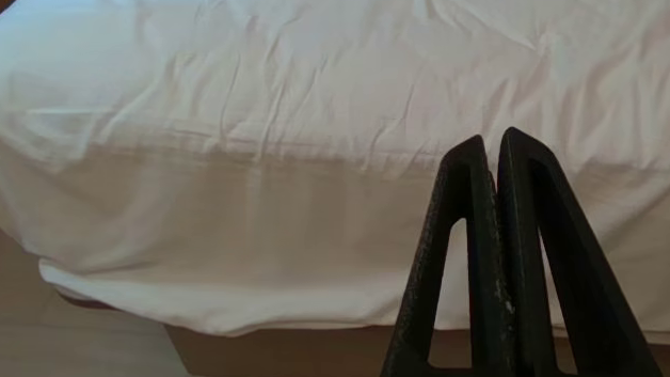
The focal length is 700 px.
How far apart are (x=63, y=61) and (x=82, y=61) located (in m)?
0.021

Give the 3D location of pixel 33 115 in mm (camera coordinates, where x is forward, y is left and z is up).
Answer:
(763, 308, 75)

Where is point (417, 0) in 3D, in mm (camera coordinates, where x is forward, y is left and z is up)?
(805, -96, 219)

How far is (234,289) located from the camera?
0.827 meters

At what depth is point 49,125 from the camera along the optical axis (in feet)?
2.493

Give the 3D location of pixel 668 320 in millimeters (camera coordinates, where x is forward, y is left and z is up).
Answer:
(714, -361, -145)

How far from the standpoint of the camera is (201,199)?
29.88 inches

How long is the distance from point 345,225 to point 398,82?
159mm

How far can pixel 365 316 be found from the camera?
775 millimetres

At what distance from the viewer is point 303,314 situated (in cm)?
79.5

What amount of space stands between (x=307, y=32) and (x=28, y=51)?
30.3cm

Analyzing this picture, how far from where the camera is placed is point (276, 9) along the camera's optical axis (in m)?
0.818

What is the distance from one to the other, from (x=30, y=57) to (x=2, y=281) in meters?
0.704

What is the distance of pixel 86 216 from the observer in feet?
2.680

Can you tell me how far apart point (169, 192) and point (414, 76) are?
287mm

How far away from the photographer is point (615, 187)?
24.69 inches

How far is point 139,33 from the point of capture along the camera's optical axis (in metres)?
0.809

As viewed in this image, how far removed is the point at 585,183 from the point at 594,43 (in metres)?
0.169
